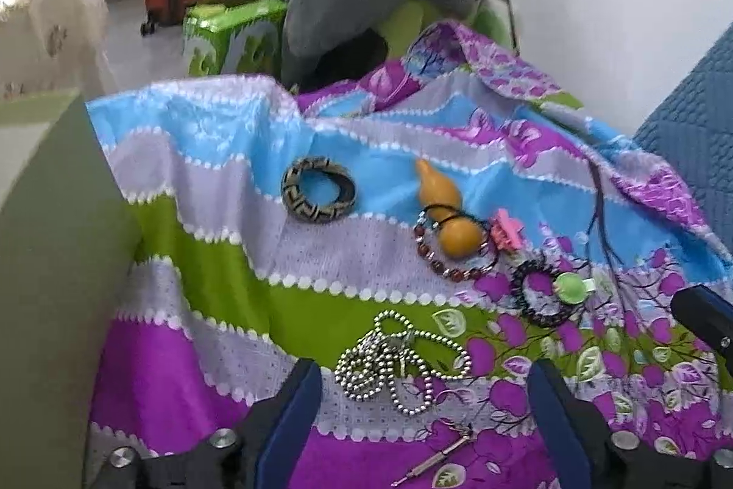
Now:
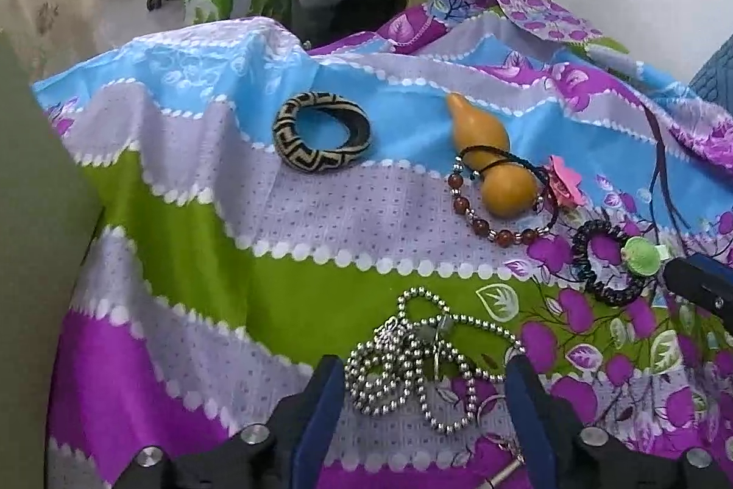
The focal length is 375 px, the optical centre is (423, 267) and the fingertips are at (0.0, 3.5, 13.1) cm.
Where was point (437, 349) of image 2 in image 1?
[403, 354]
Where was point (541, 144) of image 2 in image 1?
[490, 200]
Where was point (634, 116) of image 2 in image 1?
[577, 169]
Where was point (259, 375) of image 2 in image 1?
[279, 367]
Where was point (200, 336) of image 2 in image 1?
[231, 341]
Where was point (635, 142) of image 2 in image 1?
[577, 192]
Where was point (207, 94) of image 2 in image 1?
[223, 148]
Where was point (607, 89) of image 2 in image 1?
[554, 147]
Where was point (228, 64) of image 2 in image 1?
[240, 124]
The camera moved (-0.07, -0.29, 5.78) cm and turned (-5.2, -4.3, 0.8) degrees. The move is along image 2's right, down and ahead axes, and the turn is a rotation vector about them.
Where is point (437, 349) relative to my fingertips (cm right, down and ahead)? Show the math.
Match in image 1: (403, 354)
Lens distortion: small
Without the rotation = (403, 354) rotated by (5.2, 4.3, -0.8) degrees = (432, 319)
Shift in y = 319 - 349 = -30 px
Pixels from centre = 319 - 267 = 52 px
Depth = (focal length × move down - pixels from centre × move ahead) / shift = (375 × (-0.29) - 52 × 5.78) / (-30) = (-108.75 - 300.56) / (-30) = -409.31 / (-30) = 13.6 cm
Right of the camera = (x - centre x) × depth / focal length = (437 - 423) × 13.6 / 375 = 0.5 cm
Down from the camera = (y - centre y) × depth / focal length = (349 - 267) × 13.6 / 375 = 3.0 cm
From the fingertips = (right, down, depth) - fingertips = (0.5, 3.0, 13.6) - (0.0, 3.5, 13.1) = (0.5, -0.5, 0.5) cm
Is that point where the fingertips would close? maybe
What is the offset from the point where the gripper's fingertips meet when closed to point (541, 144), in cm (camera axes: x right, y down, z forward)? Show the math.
Match in image 1: (490, 200)
Lens distortion: too large to triangulate
Depth ≈ 20.9 cm
Right of the camera ≈ 7.1 cm
Down from the camera ≈ -7.4 cm
From the fingertips = (right, down, depth) - fingertips = (7.1, -7.4, 20.9) - (0.0, 3.5, 13.1) = (7.1, -10.9, 7.8) cm
Is that point where the fingertips would close? no
